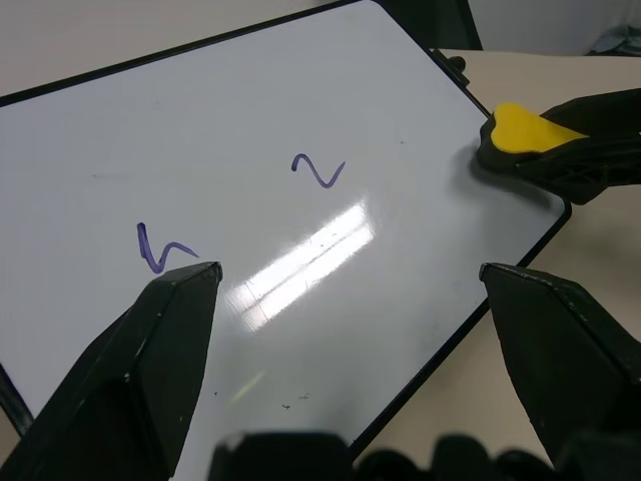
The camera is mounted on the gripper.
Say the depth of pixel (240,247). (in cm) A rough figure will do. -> ~17 cm
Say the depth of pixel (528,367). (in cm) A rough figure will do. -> ~8 cm
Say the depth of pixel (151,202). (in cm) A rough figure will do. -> ~16 cm
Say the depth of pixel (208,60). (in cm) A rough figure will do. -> ~20 cm
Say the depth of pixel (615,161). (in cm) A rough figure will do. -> ~18 cm
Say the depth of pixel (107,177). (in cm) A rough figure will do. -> ~16 cm
